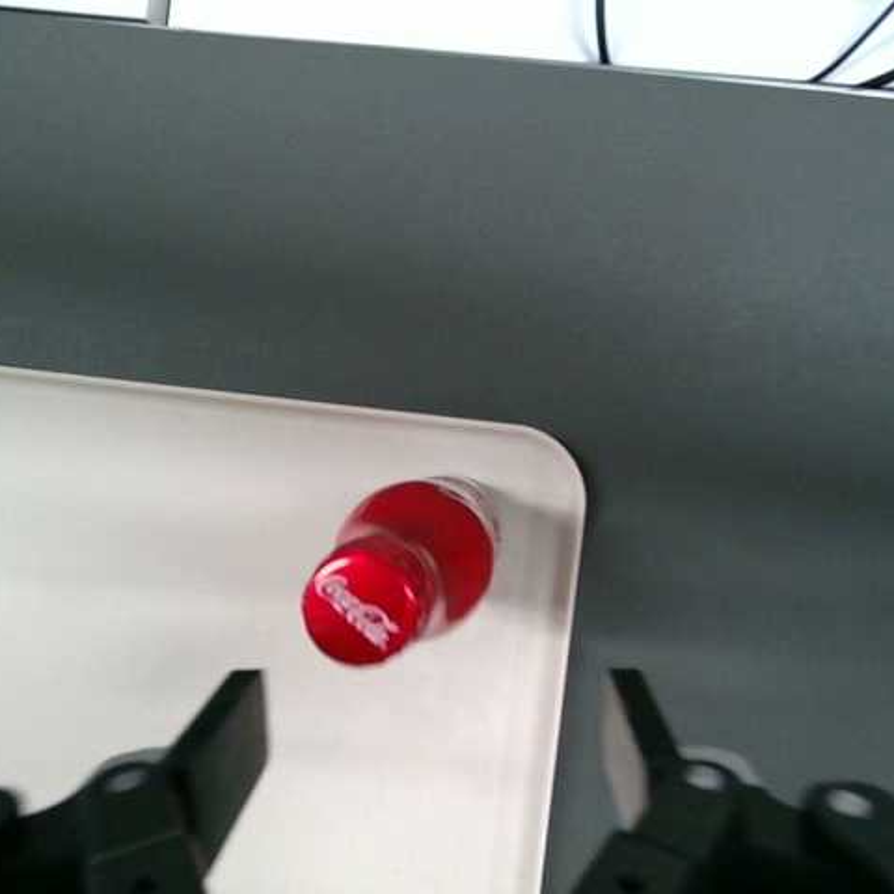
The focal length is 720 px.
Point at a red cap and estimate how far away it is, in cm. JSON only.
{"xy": [365, 600], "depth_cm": 17.9}
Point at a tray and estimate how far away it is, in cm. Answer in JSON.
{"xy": [94, 544], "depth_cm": 34.7}
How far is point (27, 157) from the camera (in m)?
0.35
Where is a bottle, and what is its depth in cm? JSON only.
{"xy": [408, 568], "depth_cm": 18.5}
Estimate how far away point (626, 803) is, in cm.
11.8
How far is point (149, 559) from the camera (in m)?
0.35
